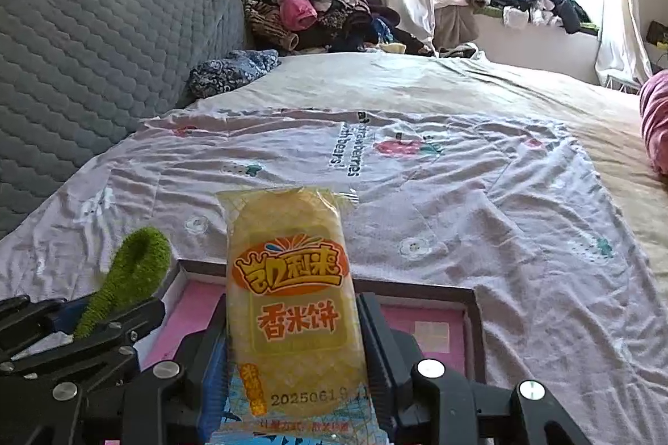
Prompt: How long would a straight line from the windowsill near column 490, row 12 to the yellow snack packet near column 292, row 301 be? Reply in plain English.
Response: As the crow flies, the windowsill near column 490, row 12 to the yellow snack packet near column 292, row 301 is 267.1 centimetres.

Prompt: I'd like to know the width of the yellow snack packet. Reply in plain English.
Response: Edge to edge, the yellow snack packet spans 3.9 centimetres.

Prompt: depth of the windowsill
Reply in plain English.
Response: The distance from the camera to the windowsill is 189.5 centimetres.

